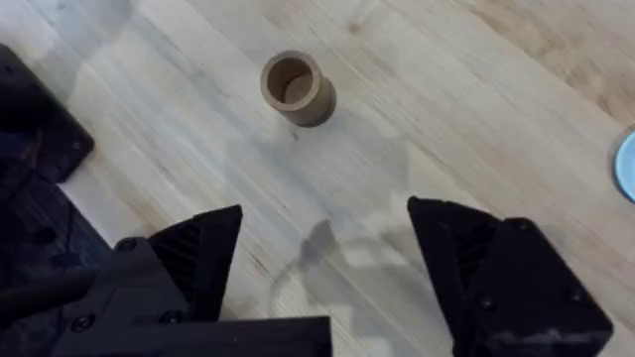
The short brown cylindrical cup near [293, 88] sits thirty-eight centimetres from the camera.
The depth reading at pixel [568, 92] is thirty-four centimetres.
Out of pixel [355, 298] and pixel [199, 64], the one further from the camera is pixel [199, 64].
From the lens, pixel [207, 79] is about forty-one centimetres away.
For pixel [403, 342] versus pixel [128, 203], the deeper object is pixel [128, 203].
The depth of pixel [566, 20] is thirty-five centimetres.
